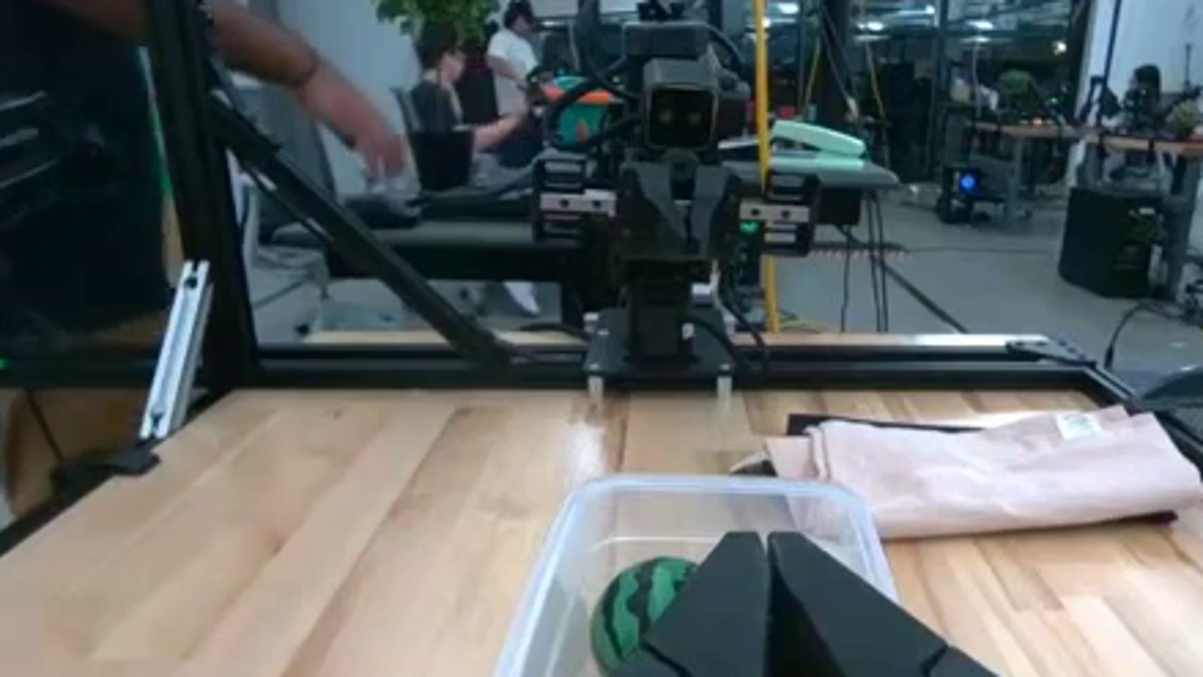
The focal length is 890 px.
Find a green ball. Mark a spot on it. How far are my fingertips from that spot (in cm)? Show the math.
Where the fingertips would meet: at (778, 569), depth: about 10.9 cm
Green ball: at (645, 587), depth: about 34.0 cm
Ahead = object depth - fingertip depth = 34.0 - 10.9 = 23.1 cm
Right of the fingertips: about -2.8 cm
Down from the fingertips: about 4.7 cm
Distance = sqrt(ahead^2 + right^2 + down^2) = sqrt(23.1^2 + (-2.8)^2 + 4.7^2) = 23.7 cm
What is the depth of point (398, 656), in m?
0.397
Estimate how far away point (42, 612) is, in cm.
42.1
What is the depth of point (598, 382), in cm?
72.5
